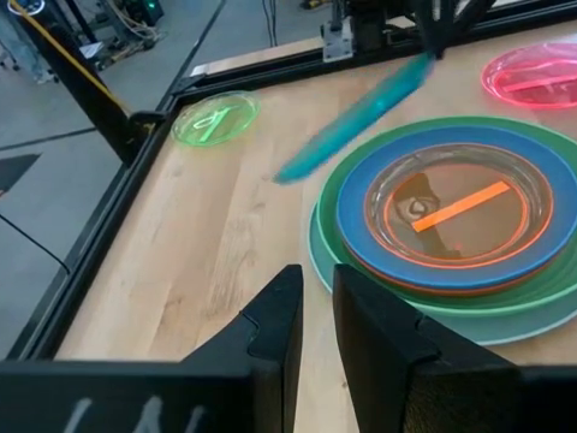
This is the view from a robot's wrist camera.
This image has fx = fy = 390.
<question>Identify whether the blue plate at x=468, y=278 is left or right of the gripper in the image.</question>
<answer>right</answer>
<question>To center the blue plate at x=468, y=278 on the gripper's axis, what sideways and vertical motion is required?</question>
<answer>right by 12.6 centimetres; down by 8.3 centimetres</answer>
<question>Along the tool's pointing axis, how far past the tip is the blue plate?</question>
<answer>about 16.0 centimetres</answer>
